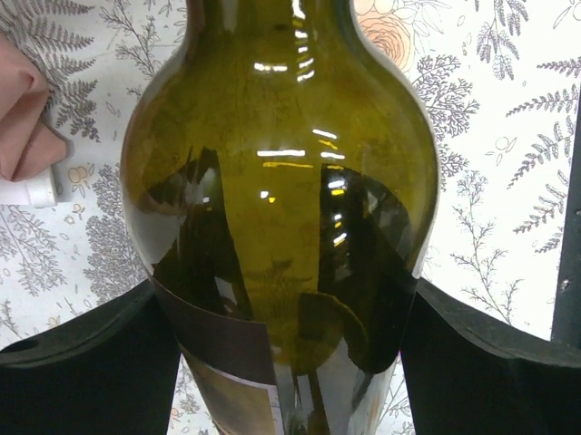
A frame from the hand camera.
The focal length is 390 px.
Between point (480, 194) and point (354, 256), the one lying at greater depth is point (480, 194).
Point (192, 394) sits 33 cm from the camera.
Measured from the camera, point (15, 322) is 35 cm away.
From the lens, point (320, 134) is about 7 cm away.
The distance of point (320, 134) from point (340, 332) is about 4 cm.
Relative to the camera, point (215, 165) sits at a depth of 7 cm.
